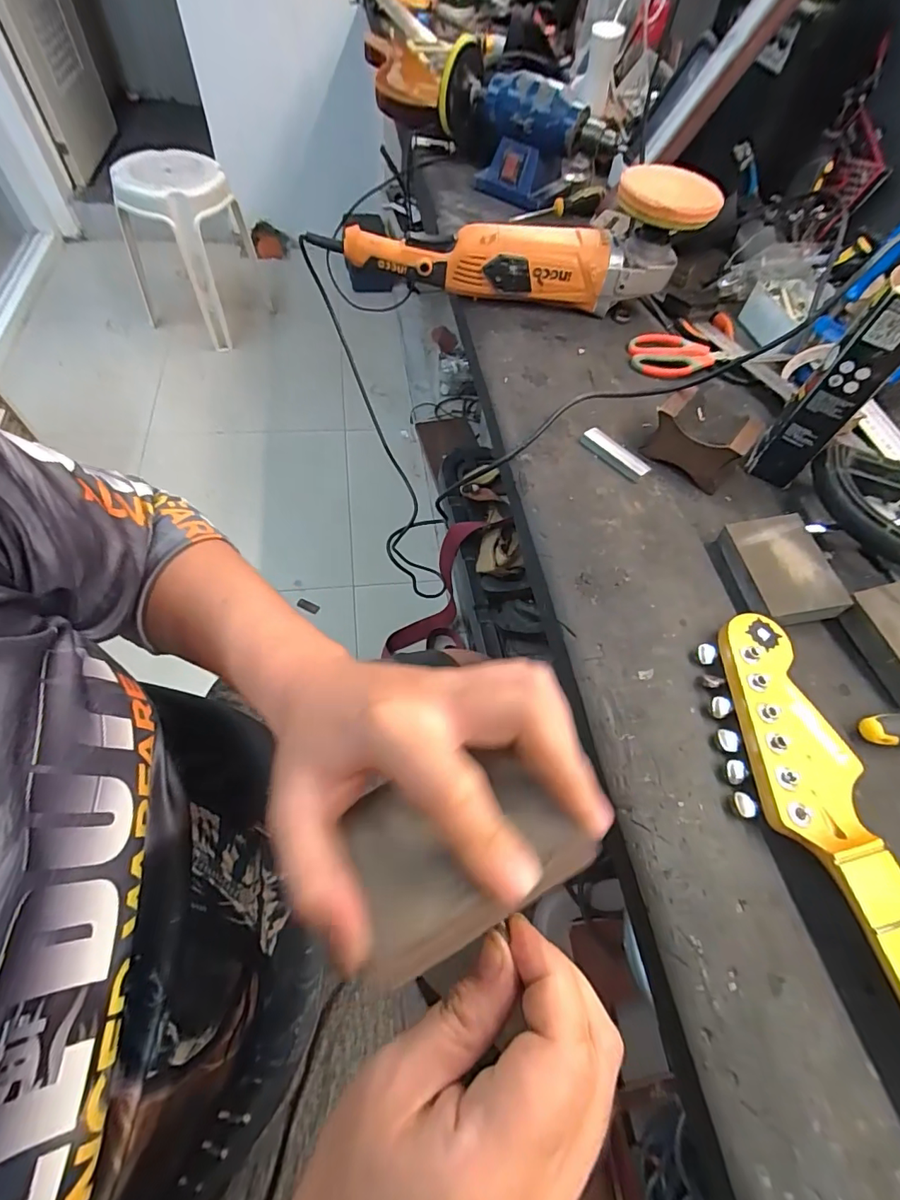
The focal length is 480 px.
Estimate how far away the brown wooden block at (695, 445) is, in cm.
51.7
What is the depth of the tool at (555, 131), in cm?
81.7
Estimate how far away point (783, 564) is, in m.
0.430
